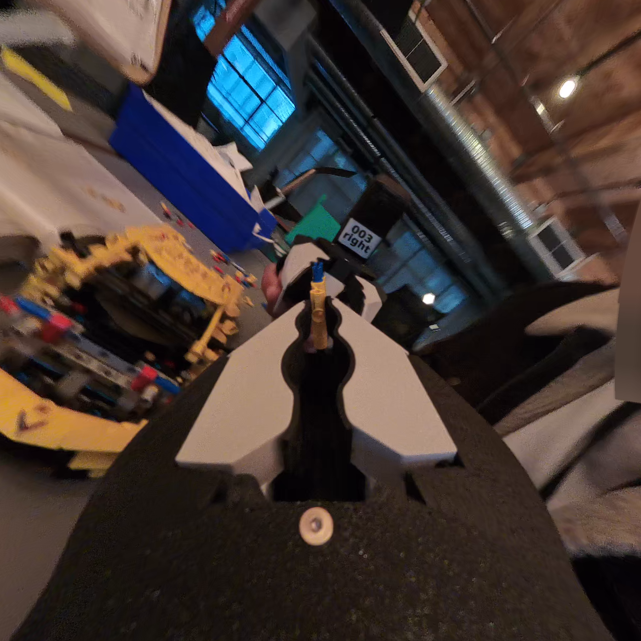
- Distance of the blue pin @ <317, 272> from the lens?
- The depth is 14.1 centimeters.
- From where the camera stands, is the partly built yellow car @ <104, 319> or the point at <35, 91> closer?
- The partly built yellow car @ <104, 319>.
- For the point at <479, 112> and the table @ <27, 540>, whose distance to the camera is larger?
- The point at <479, 112>, it's more distant.
